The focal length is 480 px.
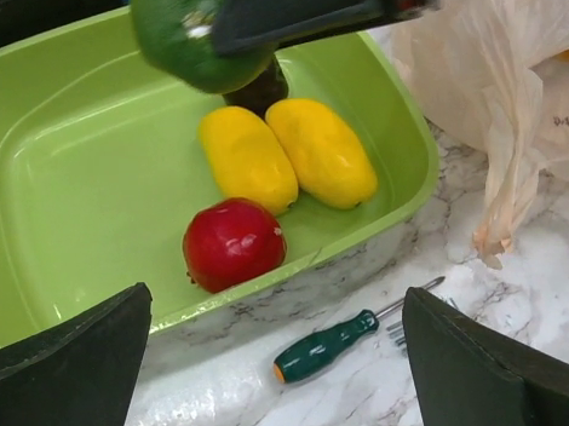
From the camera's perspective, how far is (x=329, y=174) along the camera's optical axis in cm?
37.6

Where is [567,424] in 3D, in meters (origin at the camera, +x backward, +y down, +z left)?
(-0.059, 0.027, -0.037)

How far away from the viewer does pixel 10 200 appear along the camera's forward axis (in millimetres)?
417

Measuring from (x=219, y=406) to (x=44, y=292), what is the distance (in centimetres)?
17.0

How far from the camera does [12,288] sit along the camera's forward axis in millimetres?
366

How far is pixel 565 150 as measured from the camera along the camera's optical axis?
45.4 cm

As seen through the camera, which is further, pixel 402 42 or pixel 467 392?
pixel 402 42

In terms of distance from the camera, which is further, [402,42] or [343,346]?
[402,42]

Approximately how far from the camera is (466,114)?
0.401 metres

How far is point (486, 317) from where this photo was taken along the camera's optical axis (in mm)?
378

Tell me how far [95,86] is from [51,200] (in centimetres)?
11.5

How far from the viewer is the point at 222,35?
8.65 inches

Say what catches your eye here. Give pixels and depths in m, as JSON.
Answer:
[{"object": "shiny red ball", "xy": [234, 242], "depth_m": 0.328}]

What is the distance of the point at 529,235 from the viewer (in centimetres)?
41.3

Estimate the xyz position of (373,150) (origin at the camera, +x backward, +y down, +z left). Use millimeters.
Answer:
(-437, -57, -82)

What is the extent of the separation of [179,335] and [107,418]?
0.264 metres

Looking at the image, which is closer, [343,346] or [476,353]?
[476,353]

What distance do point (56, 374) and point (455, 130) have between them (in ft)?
1.340
